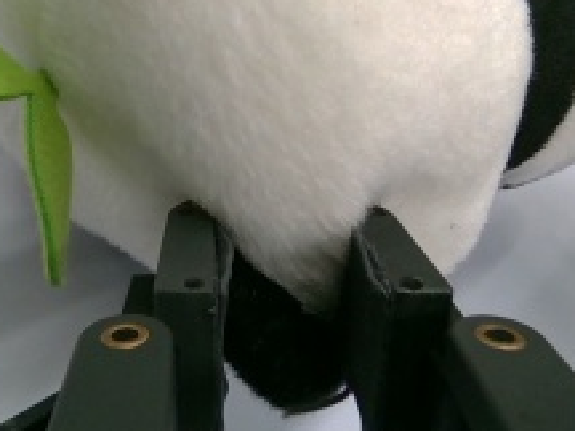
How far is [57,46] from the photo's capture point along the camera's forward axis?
8.6 centimetres

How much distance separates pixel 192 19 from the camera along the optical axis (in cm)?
8.9

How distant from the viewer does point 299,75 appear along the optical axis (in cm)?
9.0

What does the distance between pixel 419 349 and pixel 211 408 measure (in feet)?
0.095

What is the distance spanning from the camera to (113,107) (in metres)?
0.090

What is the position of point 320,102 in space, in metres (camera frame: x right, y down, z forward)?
(0.005, -0.017, 0.086)

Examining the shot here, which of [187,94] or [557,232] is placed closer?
[187,94]

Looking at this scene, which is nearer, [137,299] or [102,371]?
[102,371]

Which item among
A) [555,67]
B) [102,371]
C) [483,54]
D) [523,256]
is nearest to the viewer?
[102,371]

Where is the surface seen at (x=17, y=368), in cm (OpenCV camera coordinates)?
(-6.3, 3.6, 12.9)

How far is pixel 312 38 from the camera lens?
0.324 ft

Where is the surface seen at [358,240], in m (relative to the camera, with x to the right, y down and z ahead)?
(0.011, 0.004, 0.091)

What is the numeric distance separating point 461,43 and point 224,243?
6.0 centimetres

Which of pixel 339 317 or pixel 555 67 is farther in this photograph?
pixel 555 67

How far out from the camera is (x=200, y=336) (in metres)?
0.075

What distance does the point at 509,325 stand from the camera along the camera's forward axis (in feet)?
0.245

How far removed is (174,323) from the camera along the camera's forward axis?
0.243 ft

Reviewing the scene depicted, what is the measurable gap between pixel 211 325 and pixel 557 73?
0.117 meters

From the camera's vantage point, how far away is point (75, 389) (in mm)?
59

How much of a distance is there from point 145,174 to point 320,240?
0.032 metres

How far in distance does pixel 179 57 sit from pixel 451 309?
0.055 meters

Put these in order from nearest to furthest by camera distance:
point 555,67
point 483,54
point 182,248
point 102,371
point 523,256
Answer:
point 102,371 → point 182,248 → point 483,54 → point 555,67 → point 523,256

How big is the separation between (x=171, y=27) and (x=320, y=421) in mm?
126
